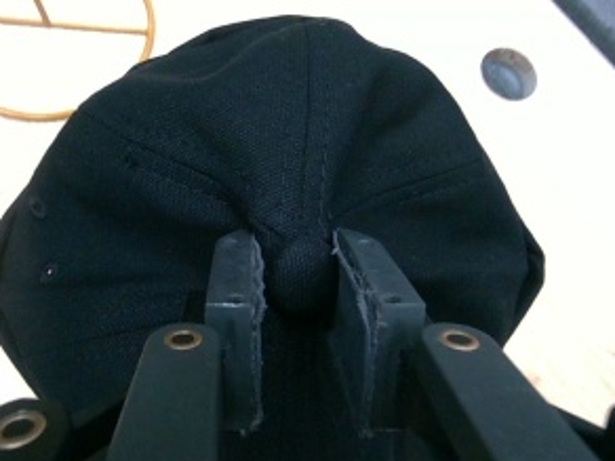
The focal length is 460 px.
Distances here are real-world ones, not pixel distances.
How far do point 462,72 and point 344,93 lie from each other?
0.300 m

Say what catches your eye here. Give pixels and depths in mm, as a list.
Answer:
- cap [251,144]: 110 mm

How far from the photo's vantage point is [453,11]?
402 millimetres

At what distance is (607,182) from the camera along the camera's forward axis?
1.284 ft

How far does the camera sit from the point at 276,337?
0.346 feet

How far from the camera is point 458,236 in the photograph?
0.139m

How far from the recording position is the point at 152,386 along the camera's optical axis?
0.191 ft

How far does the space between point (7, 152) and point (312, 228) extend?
11.13 inches

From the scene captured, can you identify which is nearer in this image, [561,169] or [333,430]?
[333,430]

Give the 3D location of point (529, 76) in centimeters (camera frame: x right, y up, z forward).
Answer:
(18.2, 12.7, 40.1)

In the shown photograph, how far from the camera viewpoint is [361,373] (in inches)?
3.27

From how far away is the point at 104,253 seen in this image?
11.9cm

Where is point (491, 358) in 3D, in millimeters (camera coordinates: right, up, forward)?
(26, -19, 69)

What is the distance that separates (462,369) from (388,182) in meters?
0.071

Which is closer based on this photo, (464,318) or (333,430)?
(333,430)

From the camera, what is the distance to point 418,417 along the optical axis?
0.243 feet

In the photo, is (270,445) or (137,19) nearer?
(270,445)
